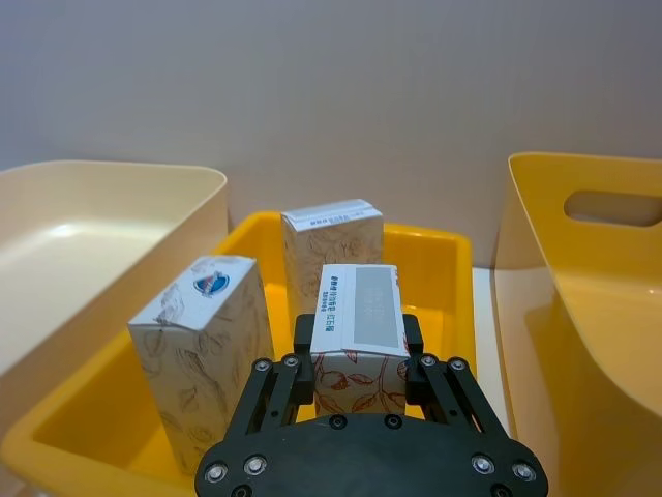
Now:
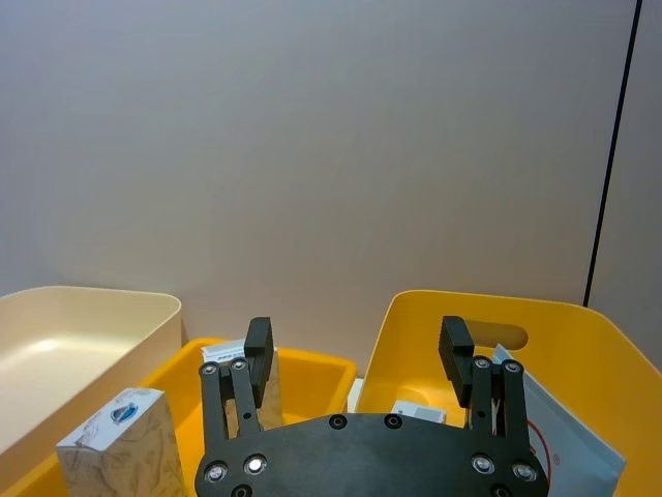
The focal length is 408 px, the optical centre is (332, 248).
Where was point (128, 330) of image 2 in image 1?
[160, 212]
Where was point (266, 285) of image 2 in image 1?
[332, 151]
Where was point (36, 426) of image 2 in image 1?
[84, 305]
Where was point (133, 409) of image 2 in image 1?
[224, 279]
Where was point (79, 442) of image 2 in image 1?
[161, 319]
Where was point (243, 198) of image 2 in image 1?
[307, 30]
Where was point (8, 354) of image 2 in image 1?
[21, 240]
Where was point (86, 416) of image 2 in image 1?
[139, 299]
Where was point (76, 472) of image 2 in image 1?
[159, 360]
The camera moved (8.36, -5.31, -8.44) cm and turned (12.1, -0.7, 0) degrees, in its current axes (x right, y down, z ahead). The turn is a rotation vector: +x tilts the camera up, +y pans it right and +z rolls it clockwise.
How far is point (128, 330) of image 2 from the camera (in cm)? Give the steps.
In image 1: (160, 212)
Lens distortion: small
Corrected for the turn = (160, 212) rotated by (-12.1, 0.7, 0) degrees = (165, 298)
Parallax in x = 165 − 128 = 37 px
Pixels from centre = 165 − 332 = -167 px
Depth = (focal length × move right − pixels from centre × move ahead) / parallax = (408 × 8.36 − (-167) × (-8.44)) / 37 = (3410.88 − 1409.48) / 37 = 2001.4 / 37 = 54.1 cm
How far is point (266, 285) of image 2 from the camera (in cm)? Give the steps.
In image 1: (332, 151)
Lens distortion: small
Corrected for the turn = (332, 151) rotated by (-12.1, 0.7, 0) degrees = (337, 239)
Parallax in x = 337 − 266 = 71 px
Pixels from centre = 337 − 332 = 5 px
Depth = (focal length × move right − pixels from centre × move ahead) / parallax = (408 × 8.36 − 5 × (-8.44)) / 71 = (3410.88 − (-42.2)) / 71 = 3453.08 / 71 = 48.6 cm
